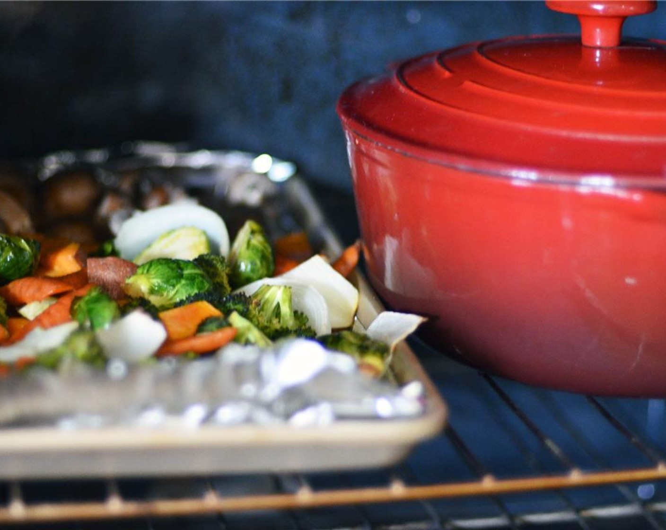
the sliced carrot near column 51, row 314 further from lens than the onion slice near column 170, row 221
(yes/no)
No
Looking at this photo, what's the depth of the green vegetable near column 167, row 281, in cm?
The depth is 60.5 centimetres.
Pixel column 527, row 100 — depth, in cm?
Around 56.0 centimetres.
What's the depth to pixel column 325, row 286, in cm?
That's 62.4 centimetres.
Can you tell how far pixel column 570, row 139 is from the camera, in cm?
It's about 53.6 centimetres away.
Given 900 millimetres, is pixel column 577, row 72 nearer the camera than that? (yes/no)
Yes
